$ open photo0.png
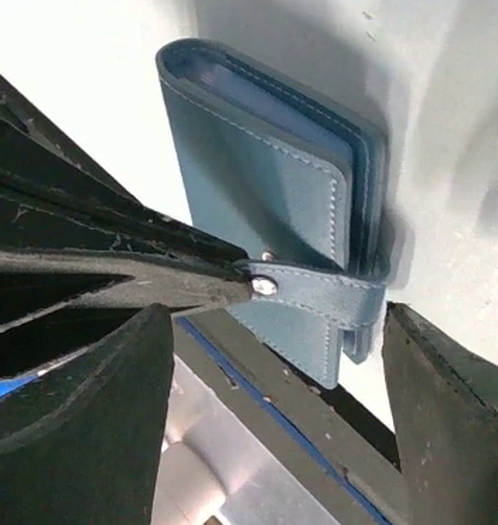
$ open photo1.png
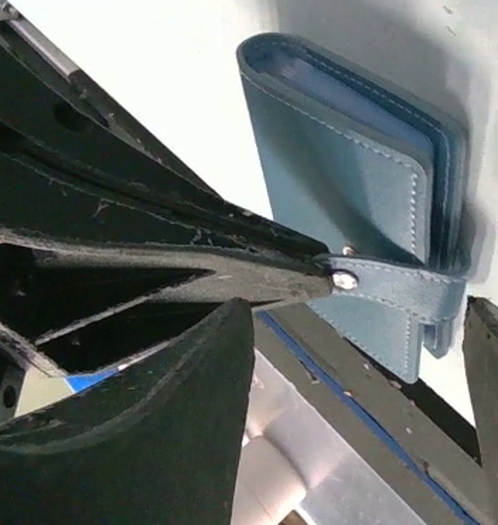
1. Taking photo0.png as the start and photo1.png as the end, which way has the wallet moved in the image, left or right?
right
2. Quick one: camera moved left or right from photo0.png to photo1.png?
left
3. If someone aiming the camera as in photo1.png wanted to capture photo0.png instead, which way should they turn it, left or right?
right
